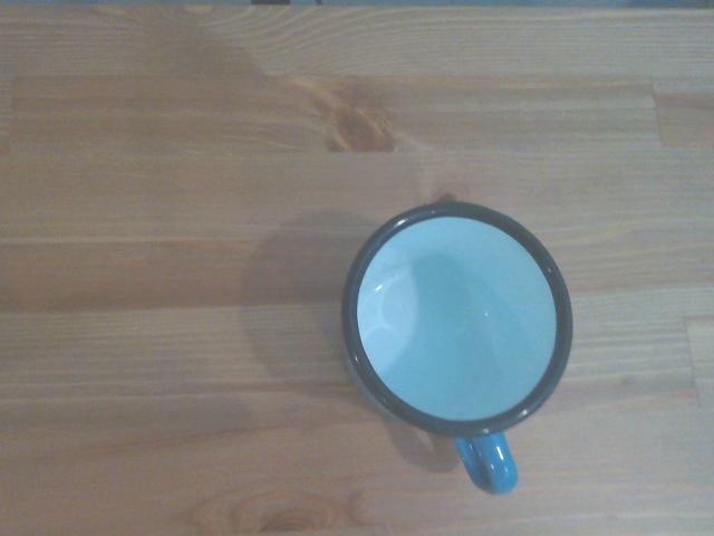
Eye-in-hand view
Before I do anything, I need to know how wide the mug is. Measure in centimeters. Roughly is fine.

around 10 cm

Depth to the mug, please. Measure in centimeters. Roughly is fine.

around 33 cm

